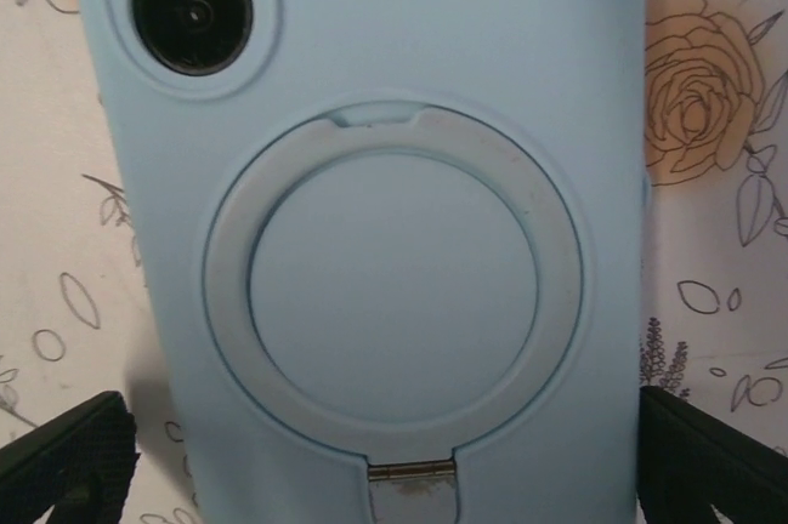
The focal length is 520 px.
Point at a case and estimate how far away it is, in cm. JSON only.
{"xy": [392, 89], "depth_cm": 7.1}
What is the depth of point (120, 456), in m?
0.092
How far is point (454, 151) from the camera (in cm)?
7.3
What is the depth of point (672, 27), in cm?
7.8
